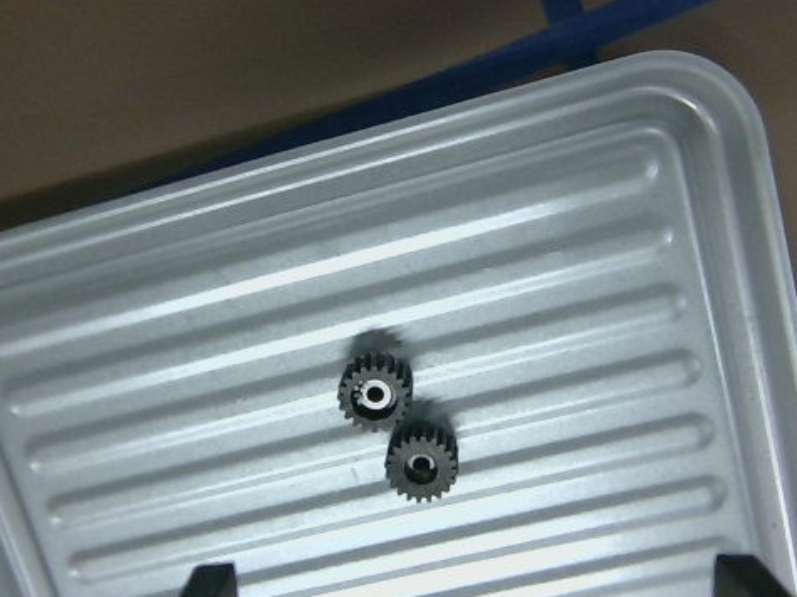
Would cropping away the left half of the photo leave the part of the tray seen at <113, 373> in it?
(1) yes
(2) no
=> 2
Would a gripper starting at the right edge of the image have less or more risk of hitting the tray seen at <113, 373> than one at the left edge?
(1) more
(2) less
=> 2
